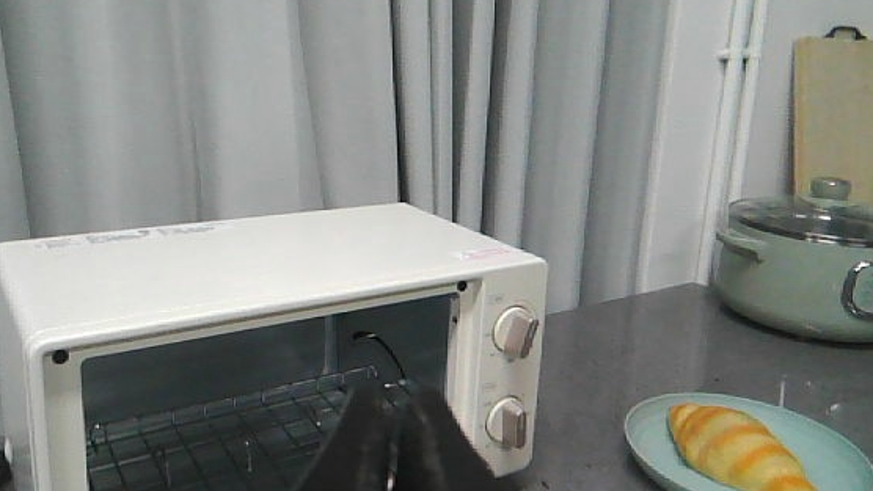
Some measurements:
Q1. Is the 0.1 m opening of the gripper wide enough for the bread? Answer yes or no.
A1. yes

Q2. Using the wrist camera's axes, express the position of the bread at (x=723, y=443) relative to the pale green plate at (x=845, y=479) as left/right, up/down and forward/back distances.
A2. left by 0.108 m, then up by 0.033 m, then back by 0.010 m

